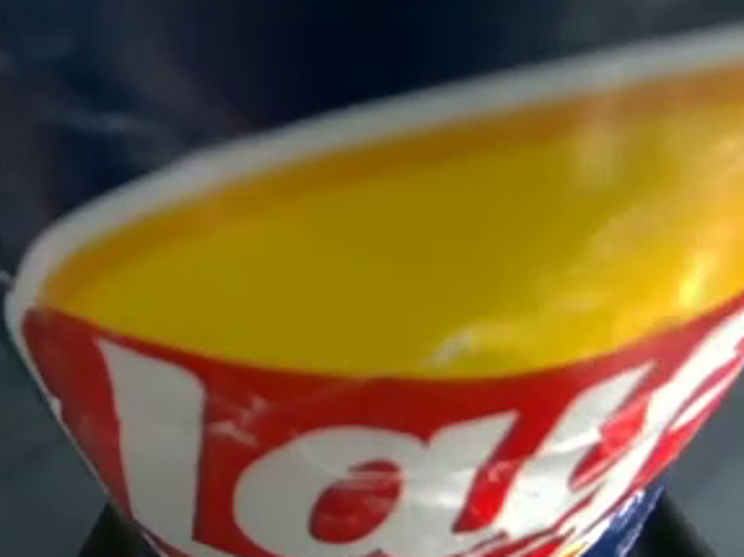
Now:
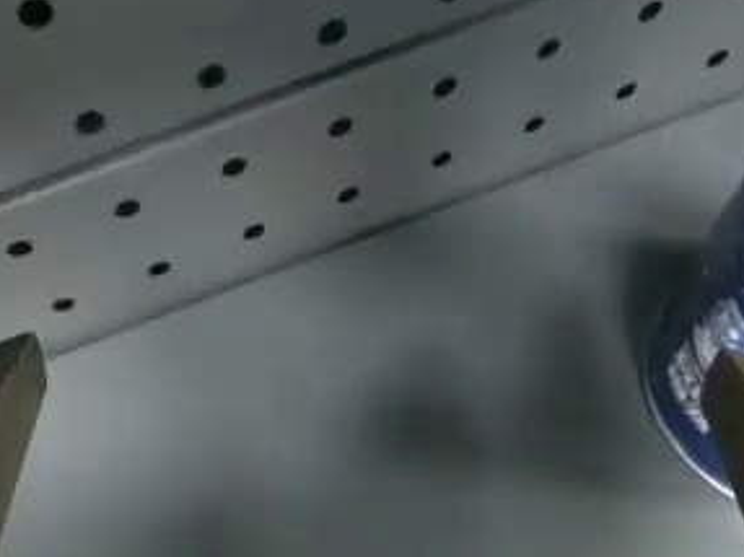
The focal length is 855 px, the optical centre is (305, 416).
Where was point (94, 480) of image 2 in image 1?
out of view
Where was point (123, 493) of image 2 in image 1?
out of view
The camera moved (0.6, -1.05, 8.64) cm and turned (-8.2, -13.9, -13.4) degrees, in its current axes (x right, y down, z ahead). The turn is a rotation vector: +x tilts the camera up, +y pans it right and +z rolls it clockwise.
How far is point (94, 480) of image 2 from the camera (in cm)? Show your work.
In image 1: out of view, so can't triangulate
Depth by eye ≈ 21.9 cm
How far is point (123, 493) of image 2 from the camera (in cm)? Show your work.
In image 1: out of view, so can't triangulate
Depth by eye ≈ 21.7 cm
